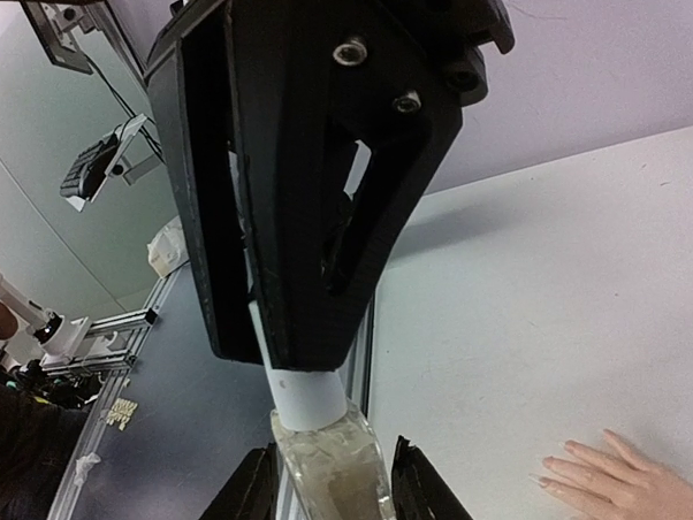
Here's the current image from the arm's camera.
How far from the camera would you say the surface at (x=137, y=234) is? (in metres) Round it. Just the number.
1.40
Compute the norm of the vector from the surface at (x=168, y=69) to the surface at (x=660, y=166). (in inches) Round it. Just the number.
29
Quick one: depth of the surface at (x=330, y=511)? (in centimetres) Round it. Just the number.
7
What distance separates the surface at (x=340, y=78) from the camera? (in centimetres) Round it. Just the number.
8
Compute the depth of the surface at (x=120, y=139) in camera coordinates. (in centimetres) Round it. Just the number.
60
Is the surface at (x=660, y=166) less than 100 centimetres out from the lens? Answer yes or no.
Yes.
